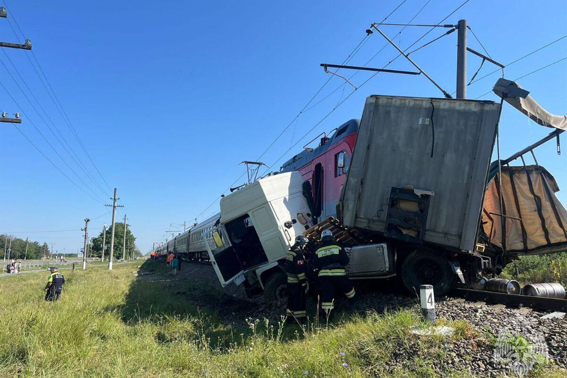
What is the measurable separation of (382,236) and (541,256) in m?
8.73

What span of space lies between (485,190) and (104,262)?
70.4 metres

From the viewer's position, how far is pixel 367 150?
6.24 m

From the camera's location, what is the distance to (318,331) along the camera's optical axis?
4.93 m

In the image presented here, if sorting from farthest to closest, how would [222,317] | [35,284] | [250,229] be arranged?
1. [35,284]
2. [250,229]
3. [222,317]

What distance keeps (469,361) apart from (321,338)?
1.88 m

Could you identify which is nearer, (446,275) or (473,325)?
(473,325)

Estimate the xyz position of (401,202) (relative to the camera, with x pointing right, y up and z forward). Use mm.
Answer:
(2041, -240, 5996)

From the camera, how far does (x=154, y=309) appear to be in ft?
27.6

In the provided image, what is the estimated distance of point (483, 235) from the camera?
21.1 ft

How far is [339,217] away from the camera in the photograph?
6.59 meters

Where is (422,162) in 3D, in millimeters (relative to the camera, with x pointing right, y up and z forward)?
(2366, 455, 5934)

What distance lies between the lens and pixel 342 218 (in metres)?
6.41

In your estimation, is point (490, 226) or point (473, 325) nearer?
point (473, 325)

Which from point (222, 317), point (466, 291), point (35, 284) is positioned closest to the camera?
point (466, 291)

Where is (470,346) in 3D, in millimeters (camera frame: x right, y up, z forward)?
(1923, -1613, 3570)

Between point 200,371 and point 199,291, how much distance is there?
767cm

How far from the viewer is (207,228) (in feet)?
66.0

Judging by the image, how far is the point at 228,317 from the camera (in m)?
7.65

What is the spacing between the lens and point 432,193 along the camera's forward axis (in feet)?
19.0

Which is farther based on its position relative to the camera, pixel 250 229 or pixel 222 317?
pixel 250 229

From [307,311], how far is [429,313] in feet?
8.90

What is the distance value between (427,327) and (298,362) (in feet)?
4.97
